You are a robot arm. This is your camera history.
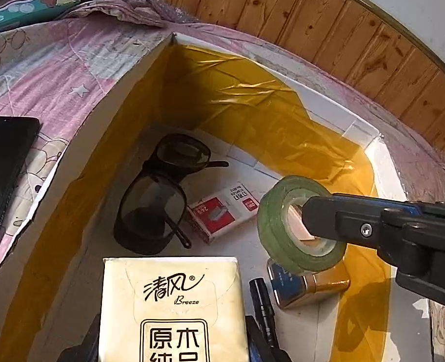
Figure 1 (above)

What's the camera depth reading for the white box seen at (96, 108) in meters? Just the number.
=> 0.149
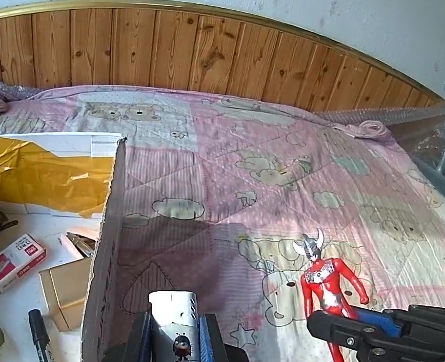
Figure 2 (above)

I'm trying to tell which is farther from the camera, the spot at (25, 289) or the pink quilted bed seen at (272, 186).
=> pink quilted bed seen at (272, 186)
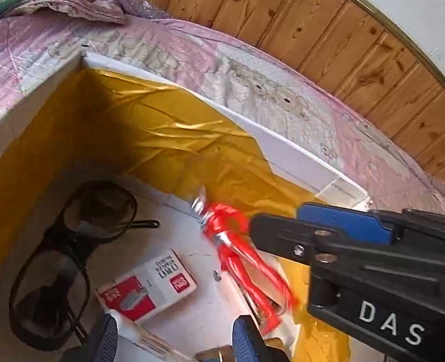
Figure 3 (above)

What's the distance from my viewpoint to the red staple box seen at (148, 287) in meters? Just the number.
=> 0.198
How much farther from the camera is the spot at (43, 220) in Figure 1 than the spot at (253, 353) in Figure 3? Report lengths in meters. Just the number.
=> 0.034
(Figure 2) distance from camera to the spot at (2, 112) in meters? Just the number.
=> 0.518
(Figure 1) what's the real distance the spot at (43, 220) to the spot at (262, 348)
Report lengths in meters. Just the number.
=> 0.108
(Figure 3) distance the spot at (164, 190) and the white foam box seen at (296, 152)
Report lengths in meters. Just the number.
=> 0.113
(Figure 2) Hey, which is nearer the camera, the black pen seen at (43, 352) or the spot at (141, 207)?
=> black pen seen at (43, 352)
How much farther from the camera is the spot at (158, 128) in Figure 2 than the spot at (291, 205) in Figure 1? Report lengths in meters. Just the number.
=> 0.423
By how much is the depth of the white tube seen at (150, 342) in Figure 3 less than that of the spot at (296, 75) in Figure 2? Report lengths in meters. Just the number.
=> 0.537
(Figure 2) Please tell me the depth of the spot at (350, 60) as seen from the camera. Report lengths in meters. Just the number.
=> 0.698
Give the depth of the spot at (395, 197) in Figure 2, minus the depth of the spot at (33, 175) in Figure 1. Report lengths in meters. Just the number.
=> 0.348
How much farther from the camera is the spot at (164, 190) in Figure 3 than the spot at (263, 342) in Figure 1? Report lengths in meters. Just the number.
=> 0.156
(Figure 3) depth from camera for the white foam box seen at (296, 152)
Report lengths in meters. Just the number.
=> 0.197
